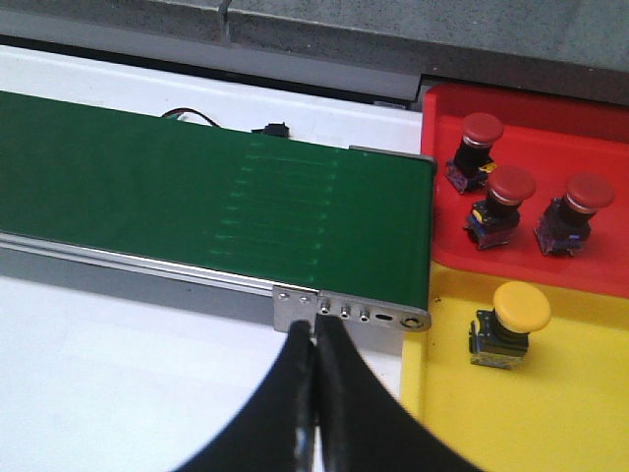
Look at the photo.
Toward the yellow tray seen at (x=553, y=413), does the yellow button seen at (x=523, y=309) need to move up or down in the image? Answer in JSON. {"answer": "down"}
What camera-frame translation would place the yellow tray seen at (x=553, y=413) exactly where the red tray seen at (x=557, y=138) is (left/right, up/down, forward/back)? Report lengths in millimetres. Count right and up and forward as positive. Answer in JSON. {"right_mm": 100, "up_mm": 239, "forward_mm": 193}
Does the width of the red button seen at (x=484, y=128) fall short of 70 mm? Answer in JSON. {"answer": true}
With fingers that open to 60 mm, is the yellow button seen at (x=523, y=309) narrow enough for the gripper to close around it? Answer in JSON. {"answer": true}
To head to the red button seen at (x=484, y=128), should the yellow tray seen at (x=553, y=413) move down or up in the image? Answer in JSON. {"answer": "up"}
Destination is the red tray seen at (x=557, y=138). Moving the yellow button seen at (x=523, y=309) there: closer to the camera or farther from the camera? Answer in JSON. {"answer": "farther"}
